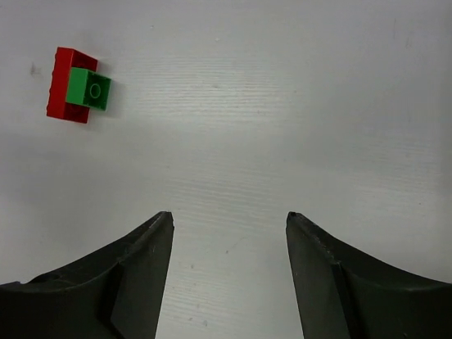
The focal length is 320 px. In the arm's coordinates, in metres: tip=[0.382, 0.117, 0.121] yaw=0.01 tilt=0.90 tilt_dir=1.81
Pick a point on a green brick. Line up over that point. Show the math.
Green brick: at (90, 89)
Where the gripper would land: (270, 201)
Gap right in the image ≈ -0.153 m
Gap up in the image ≈ 0.098 m
Image right, in the arm's axes = (cos(yaw), sin(yaw)) = (cos(0.01), sin(0.01)) = (1.000, 0.010)
Image up, in the arm's axes = (-sin(yaw), cos(yaw)) = (-0.010, 1.000)
Move = gap right * image right + gap up * image up = -0.153 * (1.000, 0.010) + 0.098 * (-0.010, 1.000) = (-0.154, 0.096) m
New position = tip + move = (0.382, 0.117) + (-0.154, 0.096) = (0.228, 0.213) m
Distance to move = sqrt((-0.154)^2 + 0.096^2) = 0.181 m
Lined up before the move (within 0.02 m)? 0.181 >= 0.02, so no
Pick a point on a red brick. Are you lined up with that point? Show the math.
Red brick: at (60, 98)
Where the gripper would land: (270, 201)
Gap right in the image ≈ -0.181 m
Gap up in the image ≈ 0.092 m
Image right, in the arm's axes = (cos(yaw), sin(yaw)) = (cos(0.01), sin(0.01)) = (1.000, 0.010)
Image up, in the arm's axes = (-sin(yaw), cos(yaw)) = (-0.010, 1.000)
Move = gap right * image right + gap up * image up = -0.181 * (1.000, 0.010) + 0.092 * (-0.010, 1.000) = (-0.182, 0.090) m
New position = tip + move = (0.382, 0.117) + (-0.182, 0.090) = (0.200, 0.207) m
Distance to move = sqrt((-0.182)^2 + 0.090^2) = 0.203 m
Lined up (within 0.02 m)? 0.203 >= 0.02, so no
